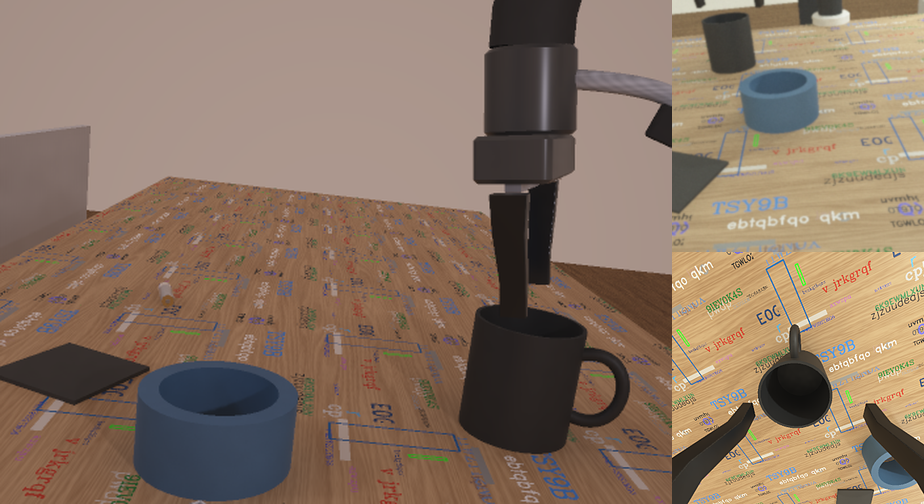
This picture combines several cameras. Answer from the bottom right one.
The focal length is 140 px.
[request] Is it the roll of tape or the tile that's closer to the gripper fingers? Return JSON.
[reply] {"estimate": "roll of tape"}
